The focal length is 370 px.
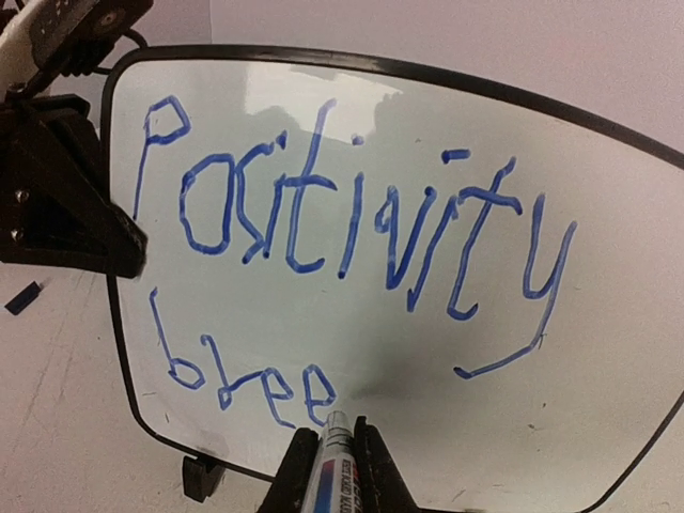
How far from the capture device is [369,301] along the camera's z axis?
14.2cm

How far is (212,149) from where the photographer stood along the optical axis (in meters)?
0.13

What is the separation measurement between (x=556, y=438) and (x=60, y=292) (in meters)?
0.41

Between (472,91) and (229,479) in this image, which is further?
(229,479)

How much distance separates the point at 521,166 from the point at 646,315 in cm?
9.3

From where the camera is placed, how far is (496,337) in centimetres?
13.7

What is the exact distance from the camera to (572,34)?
0.30 m

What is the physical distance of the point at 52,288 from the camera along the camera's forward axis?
290mm

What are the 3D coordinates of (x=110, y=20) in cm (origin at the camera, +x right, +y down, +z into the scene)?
(-9.5, -10.2, 11.4)

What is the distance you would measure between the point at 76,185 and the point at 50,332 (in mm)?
213

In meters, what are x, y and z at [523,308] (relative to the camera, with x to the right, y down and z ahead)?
(0.074, 0.019, 0.131)

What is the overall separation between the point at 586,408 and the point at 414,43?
18.33 inches

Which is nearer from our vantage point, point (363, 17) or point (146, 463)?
point (146, 463)

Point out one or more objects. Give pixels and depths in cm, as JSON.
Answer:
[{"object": "marker", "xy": [337, 449], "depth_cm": 8.1}]

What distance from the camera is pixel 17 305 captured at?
0.27m

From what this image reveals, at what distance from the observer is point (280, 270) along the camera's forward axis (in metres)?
0.14

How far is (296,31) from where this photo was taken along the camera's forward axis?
524 millimetres
